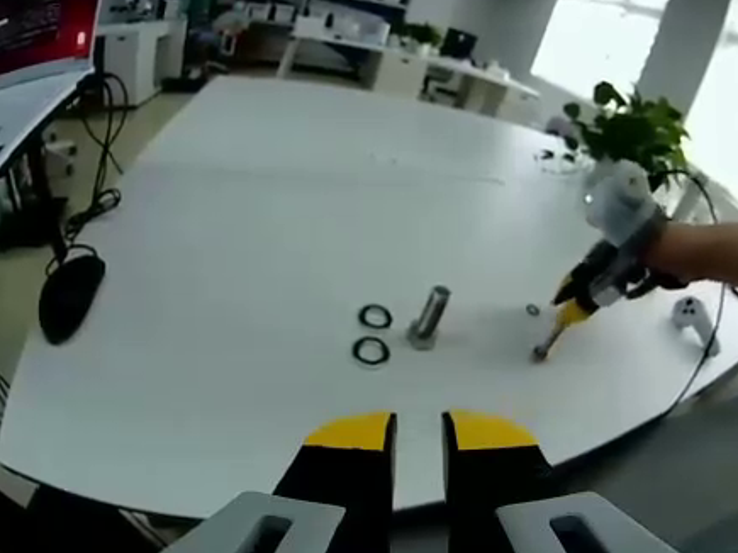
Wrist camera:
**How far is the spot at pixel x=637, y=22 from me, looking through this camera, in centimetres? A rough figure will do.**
About 212 cm.

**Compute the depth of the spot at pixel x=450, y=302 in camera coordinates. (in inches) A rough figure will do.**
Depth: 16 in.

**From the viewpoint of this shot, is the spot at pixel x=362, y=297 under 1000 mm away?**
Yes.

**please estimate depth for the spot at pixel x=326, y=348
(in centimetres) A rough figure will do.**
33 cm or so.

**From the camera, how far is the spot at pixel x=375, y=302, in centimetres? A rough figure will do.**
39 cm, roughly.

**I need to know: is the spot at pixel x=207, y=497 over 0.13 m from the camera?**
Yes.

